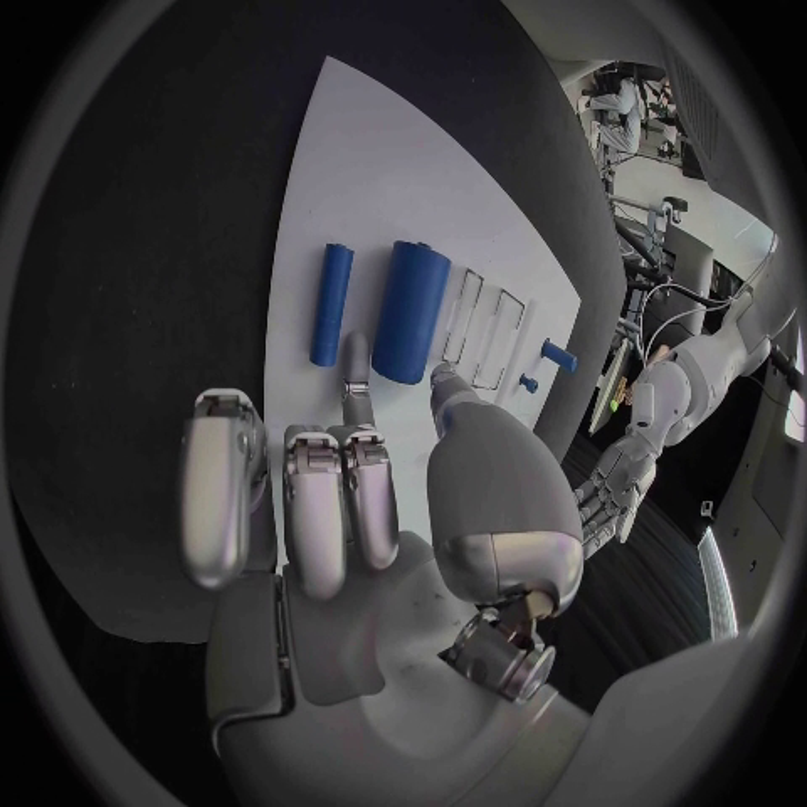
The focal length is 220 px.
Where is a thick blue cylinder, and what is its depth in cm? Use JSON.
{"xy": [419, 276], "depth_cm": 10.5}
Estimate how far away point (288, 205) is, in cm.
8.6
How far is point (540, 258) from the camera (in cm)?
18.9
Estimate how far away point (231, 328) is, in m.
0.099
